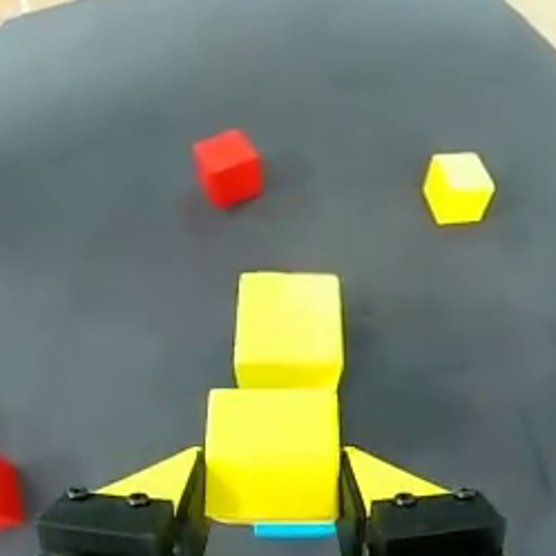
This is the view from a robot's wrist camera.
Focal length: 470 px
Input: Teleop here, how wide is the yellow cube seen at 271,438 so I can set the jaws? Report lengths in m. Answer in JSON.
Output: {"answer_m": 0.028}
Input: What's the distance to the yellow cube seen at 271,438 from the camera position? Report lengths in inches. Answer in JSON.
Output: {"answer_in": 3.9}
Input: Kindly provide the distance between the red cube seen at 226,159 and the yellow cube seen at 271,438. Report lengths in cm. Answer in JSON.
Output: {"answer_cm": 19.7}
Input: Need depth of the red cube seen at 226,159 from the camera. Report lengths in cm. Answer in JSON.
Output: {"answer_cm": 26.2}
